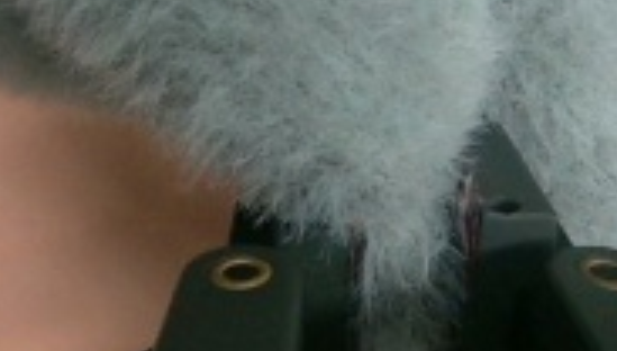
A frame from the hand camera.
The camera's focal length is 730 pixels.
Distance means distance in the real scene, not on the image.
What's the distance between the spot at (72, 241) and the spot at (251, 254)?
4.8 in
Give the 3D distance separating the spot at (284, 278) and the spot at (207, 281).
0.3 in
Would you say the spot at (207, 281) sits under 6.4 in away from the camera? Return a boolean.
true
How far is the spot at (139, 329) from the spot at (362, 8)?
5.1 in
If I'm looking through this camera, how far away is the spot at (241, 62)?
2.9 in
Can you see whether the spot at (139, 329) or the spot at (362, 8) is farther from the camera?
the spot at (139, 329)
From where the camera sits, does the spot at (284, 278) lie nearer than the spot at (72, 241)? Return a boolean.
true
